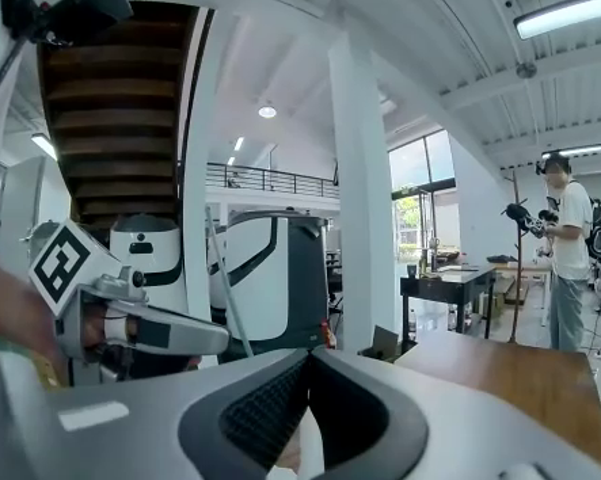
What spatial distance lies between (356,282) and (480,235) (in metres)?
4.891

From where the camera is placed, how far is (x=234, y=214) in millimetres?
1301

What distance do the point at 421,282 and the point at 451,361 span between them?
0.884 meters

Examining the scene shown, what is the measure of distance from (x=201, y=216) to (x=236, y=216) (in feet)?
1.465

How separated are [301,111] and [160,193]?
5.084 meters

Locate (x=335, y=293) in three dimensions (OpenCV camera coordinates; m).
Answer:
(0.357, 0.545, 2.004)

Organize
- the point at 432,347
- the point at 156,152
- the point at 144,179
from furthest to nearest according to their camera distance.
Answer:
the point at 144,179
the point at 156,152
the point at 432,347

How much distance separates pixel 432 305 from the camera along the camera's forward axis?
2151mm

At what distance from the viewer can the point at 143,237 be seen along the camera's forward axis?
1218mm

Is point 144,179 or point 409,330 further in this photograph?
point 144,179

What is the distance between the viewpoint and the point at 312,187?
7.182 meters

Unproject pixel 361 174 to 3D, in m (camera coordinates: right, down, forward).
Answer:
(0.328, -0.359, 1.051)

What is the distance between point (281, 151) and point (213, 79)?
605.4cm

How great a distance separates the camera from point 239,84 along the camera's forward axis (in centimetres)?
449.8

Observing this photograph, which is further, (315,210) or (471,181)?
(315,210)

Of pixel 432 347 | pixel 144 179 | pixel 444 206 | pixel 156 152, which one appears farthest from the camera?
pixel 444 206

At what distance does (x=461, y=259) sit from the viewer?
4.303 meters

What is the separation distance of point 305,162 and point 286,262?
659.5 cm

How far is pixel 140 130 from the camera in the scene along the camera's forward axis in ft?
4.726

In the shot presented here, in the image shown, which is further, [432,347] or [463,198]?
[463,198]

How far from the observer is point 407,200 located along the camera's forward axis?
230.77 inches

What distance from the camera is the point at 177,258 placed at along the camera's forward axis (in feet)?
4.600

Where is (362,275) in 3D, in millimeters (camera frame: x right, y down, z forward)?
(336, 194, 1057)
